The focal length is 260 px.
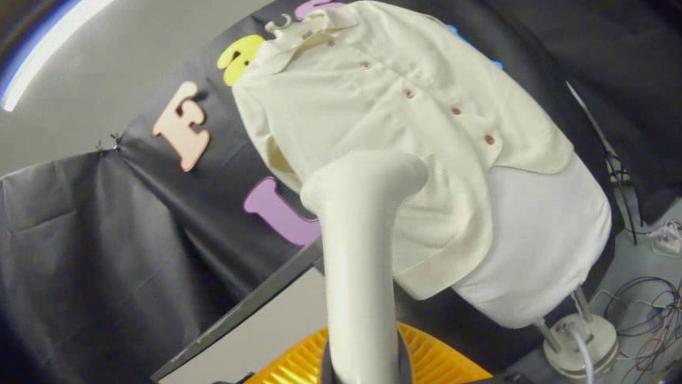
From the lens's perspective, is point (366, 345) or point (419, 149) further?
point (419, 149)

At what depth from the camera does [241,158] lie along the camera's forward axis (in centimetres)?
79.6

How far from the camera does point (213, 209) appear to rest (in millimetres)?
820

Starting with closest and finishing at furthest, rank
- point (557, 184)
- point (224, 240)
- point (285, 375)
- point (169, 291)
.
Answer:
point (285, 375), point (557, 184), point (169, 291), point (224, 240)

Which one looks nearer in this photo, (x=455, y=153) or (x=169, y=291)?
(x=455, y=153)

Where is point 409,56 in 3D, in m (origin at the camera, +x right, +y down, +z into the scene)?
(0.111, -0.277, 0.388)

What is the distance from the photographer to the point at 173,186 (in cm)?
82.8

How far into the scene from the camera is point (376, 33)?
0.41 meters

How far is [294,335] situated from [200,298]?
1.812 ft

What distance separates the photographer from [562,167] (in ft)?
1.00

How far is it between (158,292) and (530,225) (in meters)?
0.89

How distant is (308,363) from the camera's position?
9.0cm

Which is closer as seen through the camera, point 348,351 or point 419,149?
point 348,351

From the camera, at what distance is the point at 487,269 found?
330 mm

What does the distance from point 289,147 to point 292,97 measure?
0.343 ft

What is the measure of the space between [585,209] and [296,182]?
48.3cm

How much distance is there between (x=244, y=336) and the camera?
0.822ft

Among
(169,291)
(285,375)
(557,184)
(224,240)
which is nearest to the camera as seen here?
(285,375)

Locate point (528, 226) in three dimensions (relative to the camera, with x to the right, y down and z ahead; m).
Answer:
(0.277, 0.052, 0.311)

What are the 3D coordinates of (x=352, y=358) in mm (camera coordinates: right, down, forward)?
(3, 82, 91)

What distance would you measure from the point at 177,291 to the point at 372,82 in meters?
0.77

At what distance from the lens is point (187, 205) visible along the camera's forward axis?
818 millimetres

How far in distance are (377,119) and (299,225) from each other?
0.51 m
